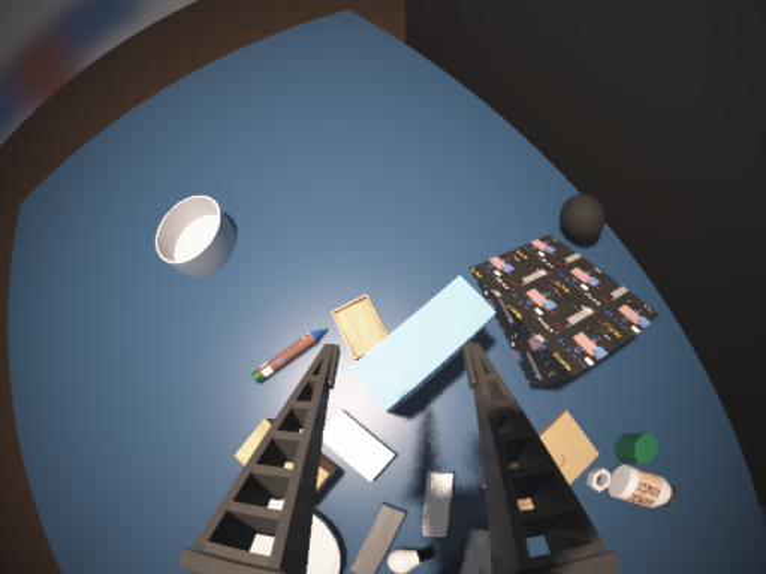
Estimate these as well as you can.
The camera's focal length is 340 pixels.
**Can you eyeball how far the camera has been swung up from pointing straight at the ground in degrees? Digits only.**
22

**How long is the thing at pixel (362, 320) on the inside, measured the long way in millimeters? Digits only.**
61

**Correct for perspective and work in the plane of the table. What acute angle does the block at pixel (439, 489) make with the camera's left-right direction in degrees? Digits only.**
84

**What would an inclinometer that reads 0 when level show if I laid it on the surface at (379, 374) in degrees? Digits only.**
0

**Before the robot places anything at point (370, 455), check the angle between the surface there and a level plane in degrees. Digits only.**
0

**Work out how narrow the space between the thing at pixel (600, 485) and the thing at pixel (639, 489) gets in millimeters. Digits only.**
8

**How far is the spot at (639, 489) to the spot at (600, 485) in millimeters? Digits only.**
52

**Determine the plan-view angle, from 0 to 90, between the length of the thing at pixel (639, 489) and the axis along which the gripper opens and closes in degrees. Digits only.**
26

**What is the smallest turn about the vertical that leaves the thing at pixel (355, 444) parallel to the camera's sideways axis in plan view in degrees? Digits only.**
40

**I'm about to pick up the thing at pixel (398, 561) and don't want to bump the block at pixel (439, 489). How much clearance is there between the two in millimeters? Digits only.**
19

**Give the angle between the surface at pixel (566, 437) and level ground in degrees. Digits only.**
0

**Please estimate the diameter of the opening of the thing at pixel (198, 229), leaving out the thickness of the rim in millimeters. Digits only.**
104

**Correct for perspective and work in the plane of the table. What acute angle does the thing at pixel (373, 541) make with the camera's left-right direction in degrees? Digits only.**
67

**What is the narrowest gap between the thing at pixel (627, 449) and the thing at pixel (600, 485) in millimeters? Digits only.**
25

